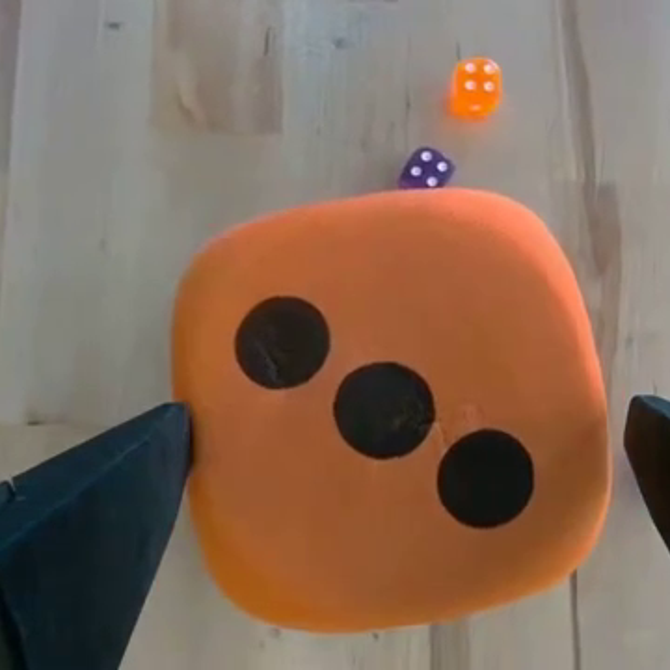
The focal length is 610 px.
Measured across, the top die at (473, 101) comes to 0.6in.
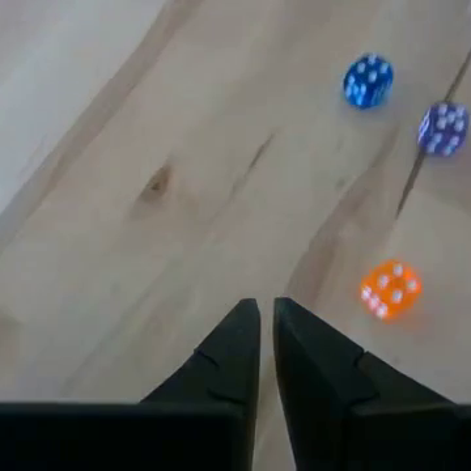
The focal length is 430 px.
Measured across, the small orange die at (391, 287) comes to 0.7in.
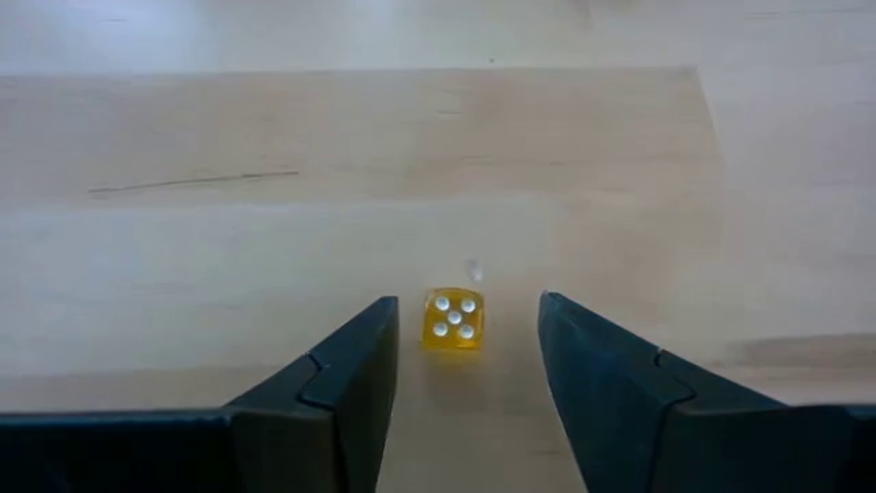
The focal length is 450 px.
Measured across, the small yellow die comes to 0.6in.
